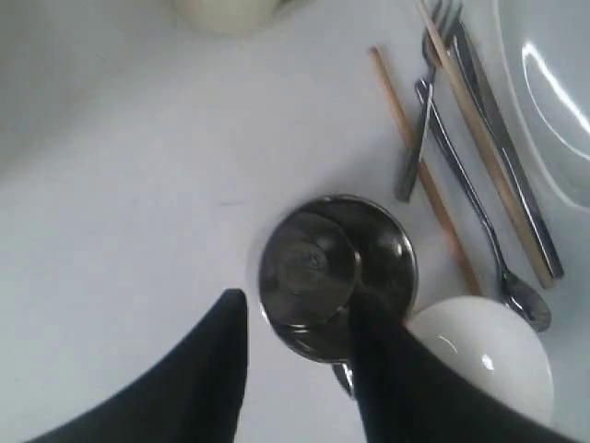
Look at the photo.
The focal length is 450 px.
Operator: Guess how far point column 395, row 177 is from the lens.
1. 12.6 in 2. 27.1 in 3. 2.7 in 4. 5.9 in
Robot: 1. 12.6 in
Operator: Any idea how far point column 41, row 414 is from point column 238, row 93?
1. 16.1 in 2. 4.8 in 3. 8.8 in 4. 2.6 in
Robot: 3. 8.8 in
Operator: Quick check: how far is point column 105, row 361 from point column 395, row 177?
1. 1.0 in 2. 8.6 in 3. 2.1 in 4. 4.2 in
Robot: 2. 8.6 in
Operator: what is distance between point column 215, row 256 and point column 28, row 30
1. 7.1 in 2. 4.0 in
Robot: 1. 7.1 in
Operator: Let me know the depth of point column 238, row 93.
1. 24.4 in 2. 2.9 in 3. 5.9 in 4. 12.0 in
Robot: 4. 12.0 in
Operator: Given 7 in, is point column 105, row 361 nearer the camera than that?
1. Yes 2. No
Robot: 2. No
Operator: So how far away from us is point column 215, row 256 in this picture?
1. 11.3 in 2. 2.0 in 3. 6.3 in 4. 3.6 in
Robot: 1. 11.3 in
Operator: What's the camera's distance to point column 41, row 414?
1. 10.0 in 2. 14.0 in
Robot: 1. 10.0 in
